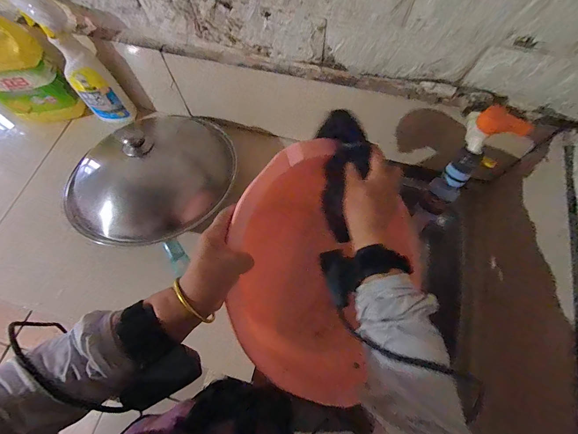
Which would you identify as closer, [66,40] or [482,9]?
[482,9]

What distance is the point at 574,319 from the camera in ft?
1.14

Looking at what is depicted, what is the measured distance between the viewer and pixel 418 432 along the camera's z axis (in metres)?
0.23

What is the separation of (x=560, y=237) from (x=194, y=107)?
708mm

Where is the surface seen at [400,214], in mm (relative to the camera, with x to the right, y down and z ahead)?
(199, -5, 504)

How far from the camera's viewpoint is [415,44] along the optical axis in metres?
0.35

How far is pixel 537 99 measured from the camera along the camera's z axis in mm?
389

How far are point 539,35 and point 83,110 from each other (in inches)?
33.67

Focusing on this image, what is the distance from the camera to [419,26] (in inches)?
13.23

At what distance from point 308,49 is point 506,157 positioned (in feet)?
1.39

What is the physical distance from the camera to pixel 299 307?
50.6 centimetres

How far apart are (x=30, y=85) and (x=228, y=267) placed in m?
0.63

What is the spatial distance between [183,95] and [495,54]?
1.828 ft

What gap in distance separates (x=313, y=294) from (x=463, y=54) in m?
0.42

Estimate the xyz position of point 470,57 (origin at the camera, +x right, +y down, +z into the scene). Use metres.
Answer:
(0.227, -0.200, 0.355)

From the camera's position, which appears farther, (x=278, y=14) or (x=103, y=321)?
(x=278, y=14)

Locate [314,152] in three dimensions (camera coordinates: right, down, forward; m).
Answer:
(0.036, -0.092, 0.404)

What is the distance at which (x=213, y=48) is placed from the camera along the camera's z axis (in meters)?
0.50

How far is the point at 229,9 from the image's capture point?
0.39 meters

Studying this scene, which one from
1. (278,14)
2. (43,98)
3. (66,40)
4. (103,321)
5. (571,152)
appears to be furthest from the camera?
(43,98)

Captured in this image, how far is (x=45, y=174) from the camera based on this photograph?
63.6 centimetres

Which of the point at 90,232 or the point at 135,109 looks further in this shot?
the point at 135,109

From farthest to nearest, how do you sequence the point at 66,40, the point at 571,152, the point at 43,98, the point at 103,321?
1. the point at 43,98
2. the point at 66,40
3. the point at 571,152
4. the point at 103,321
